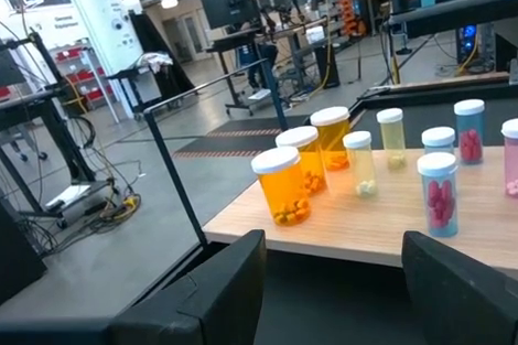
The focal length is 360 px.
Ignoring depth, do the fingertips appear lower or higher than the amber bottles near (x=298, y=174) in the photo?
In the photo, the fingertips appear lower than the amber bottles near (x=298, y=174).

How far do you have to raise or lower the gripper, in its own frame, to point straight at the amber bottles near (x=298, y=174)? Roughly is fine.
It's 2 in down in the gripper's frame.

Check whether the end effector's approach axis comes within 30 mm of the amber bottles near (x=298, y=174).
No

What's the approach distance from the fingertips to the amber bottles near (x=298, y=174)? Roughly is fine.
9 in from the fingertips.

